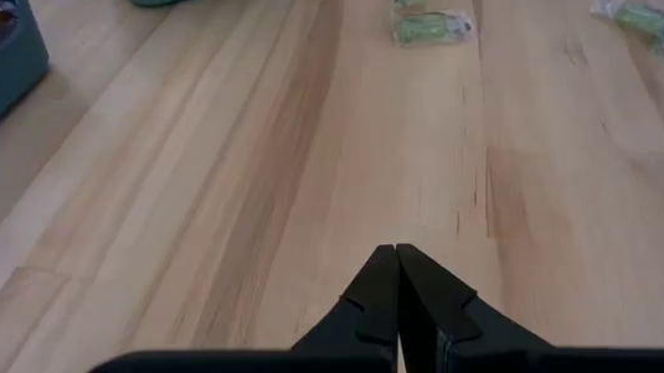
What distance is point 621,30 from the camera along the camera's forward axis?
1.181 ft

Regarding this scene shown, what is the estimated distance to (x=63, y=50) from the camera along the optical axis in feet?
0.979

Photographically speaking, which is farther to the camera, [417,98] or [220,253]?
[417,98]

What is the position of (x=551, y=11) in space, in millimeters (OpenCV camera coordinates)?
(209, -167, 373)

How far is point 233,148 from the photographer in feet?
0.812

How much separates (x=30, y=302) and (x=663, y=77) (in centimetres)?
45.4

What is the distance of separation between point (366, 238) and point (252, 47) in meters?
0.185

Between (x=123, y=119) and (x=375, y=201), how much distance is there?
0.166 metres

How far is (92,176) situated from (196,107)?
7.5 cm

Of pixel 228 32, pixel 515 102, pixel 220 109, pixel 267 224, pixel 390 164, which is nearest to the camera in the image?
pixel 267 224

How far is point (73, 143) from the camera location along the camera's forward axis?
9.59 inches

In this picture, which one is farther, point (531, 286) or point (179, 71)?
point (179, 71)

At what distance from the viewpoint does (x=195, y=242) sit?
20.6cm

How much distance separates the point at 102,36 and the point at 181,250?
205 mm

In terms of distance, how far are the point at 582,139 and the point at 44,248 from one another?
12.82 inches

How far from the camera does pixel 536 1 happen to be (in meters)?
0.383

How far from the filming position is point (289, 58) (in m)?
0.306

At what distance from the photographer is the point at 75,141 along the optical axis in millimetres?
244

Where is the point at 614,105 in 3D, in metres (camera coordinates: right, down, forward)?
(0.214, -0.061, 0.292)

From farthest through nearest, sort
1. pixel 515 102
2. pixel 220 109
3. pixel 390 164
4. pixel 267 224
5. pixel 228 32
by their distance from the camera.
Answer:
pixel 228 32 → pixel 515 102 → pixel 220 109 → pixel 390 164 → pixel 267 224

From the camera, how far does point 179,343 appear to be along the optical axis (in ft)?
0.576

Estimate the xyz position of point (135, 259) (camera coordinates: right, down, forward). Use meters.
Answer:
(-0.095, 0.036, 0.199)

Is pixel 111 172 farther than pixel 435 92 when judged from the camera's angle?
No
